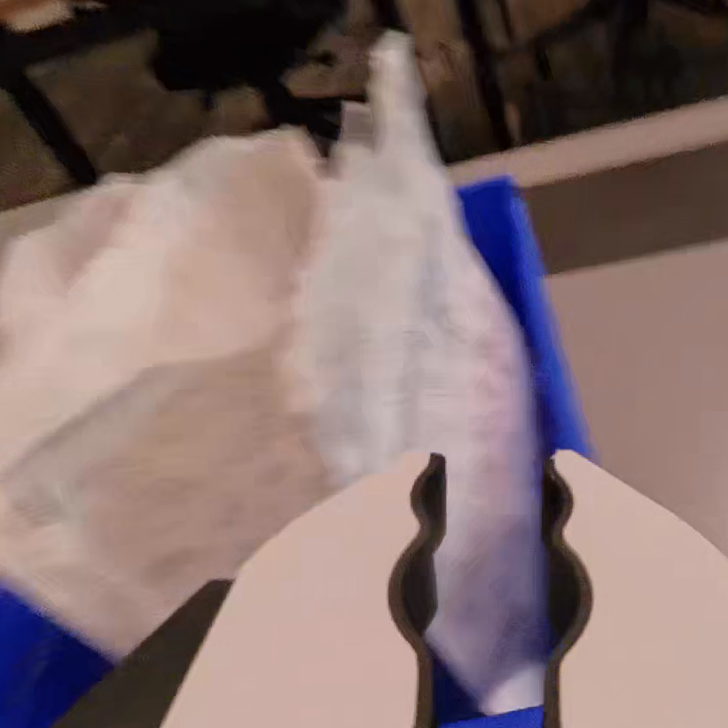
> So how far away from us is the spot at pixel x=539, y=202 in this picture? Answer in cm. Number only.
61.3
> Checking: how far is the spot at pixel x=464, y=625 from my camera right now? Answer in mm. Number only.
230
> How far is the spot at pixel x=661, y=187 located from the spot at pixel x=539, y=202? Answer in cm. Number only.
9.9
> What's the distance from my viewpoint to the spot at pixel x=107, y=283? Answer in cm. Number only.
27.6
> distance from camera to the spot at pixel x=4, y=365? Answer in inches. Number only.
9.5
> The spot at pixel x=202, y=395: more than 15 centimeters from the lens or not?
yes
